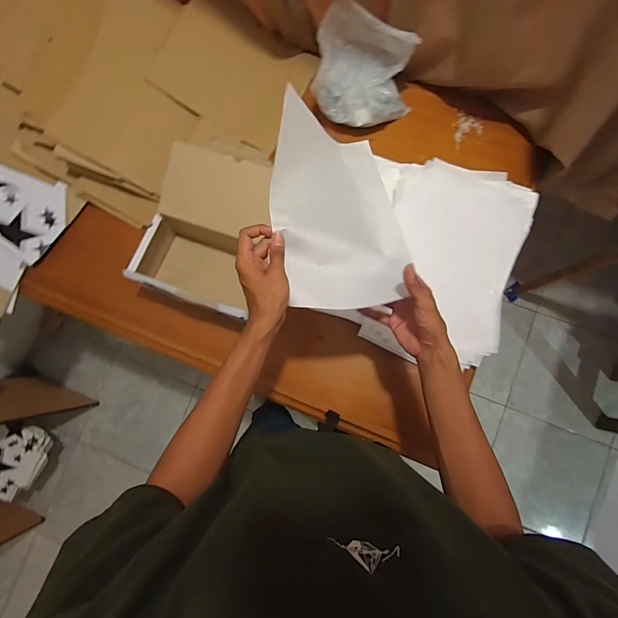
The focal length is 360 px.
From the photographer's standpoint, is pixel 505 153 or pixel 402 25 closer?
pixel 402 25

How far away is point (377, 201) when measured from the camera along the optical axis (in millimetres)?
580

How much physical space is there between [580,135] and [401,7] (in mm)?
394

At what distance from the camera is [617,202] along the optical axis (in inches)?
30.76

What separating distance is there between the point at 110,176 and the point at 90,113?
0.412 feet

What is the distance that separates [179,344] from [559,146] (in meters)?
0.847

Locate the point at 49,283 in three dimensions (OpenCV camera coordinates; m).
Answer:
(-0.628, -0.061, 0.864)

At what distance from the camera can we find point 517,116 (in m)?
0.763

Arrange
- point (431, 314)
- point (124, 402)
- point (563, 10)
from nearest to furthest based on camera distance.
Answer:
point (431, 314), point (563, 10), point (124, 402)

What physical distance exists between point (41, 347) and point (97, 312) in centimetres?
110.3

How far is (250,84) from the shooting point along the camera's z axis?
845 millimetres

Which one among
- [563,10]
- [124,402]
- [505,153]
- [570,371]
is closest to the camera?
[563,10]

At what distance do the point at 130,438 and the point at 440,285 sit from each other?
1527mm

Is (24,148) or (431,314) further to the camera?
(24,148)

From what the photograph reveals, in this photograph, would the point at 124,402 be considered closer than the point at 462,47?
No

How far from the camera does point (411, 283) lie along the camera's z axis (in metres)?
0.453

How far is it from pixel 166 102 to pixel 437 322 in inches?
29.96

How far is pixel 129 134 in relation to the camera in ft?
2.585

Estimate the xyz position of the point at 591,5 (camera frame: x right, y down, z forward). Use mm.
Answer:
(410, -440, 518)

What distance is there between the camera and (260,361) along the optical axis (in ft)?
1.516

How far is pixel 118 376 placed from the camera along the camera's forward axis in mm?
1624

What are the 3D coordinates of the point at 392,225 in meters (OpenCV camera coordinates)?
(0.131, -0.132, 0.564)

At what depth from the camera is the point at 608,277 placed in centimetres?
138.4
